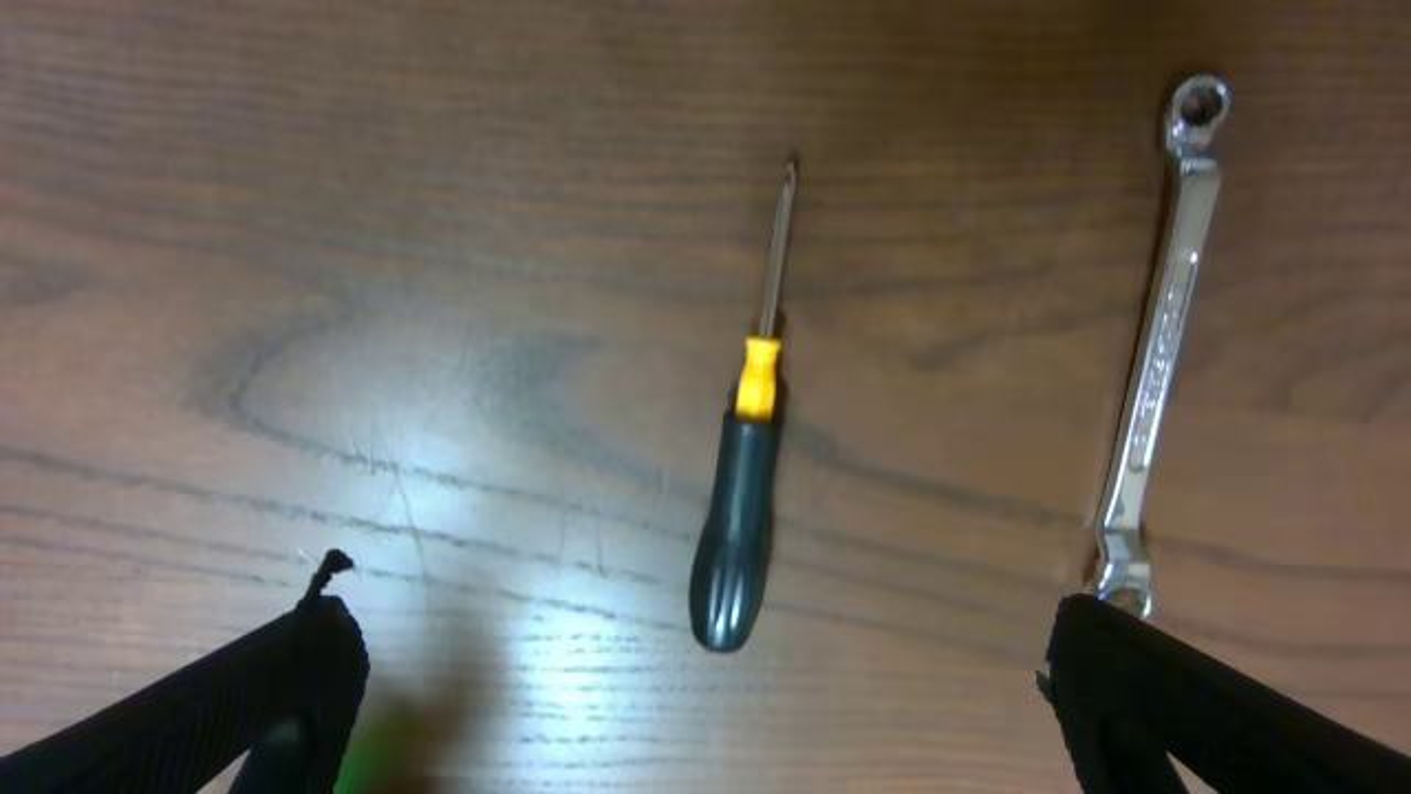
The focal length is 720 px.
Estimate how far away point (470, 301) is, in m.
0.22
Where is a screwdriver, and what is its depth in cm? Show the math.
Location: (733, 552)
Opposite edges: (716, 648), (796, 168)
Size in pixels = √((796 − 716)² + (648 − 168)²) = 487 px
Actual size ≈ 14.7 cm
Distance from the camera = focal length × actual size / size in pixels = 720 × 14.7 / 487 = 21.7 cm
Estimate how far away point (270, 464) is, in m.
0.23
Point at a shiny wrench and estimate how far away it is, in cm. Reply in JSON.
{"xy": [1198, 109], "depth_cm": 20.1}
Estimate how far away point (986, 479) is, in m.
0.23
